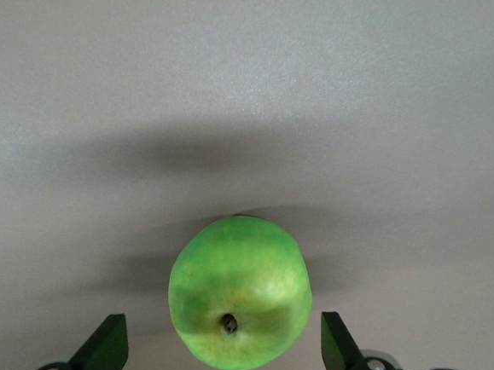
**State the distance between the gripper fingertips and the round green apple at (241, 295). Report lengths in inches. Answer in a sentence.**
Distance from the claw tips to the round green apple at (241, 295) is estimated at 0.7 in.

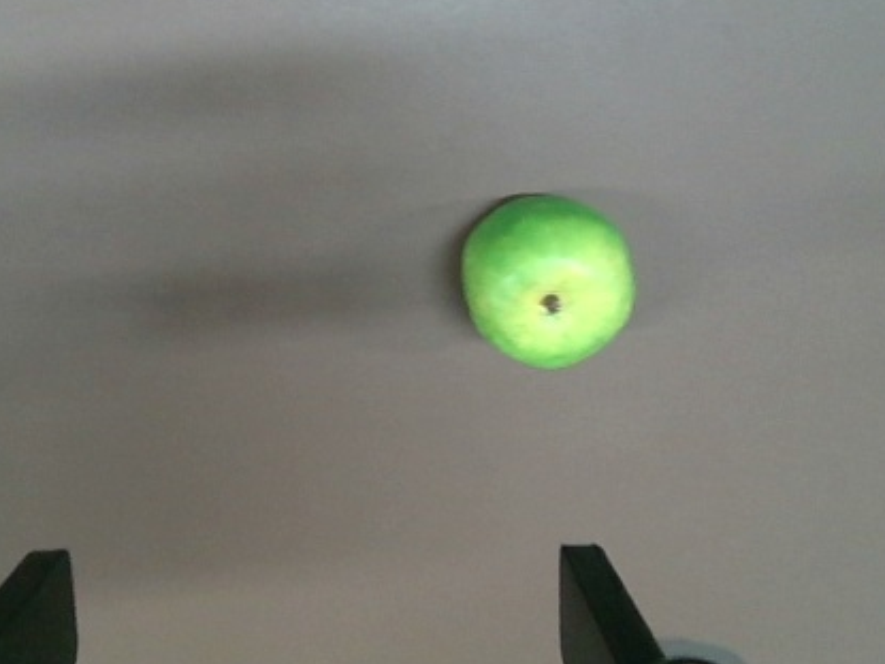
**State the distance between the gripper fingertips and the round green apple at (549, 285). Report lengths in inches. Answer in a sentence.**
Distance from the claw tips to the round green apple at (549, 285) is estimated at 8.9 in.

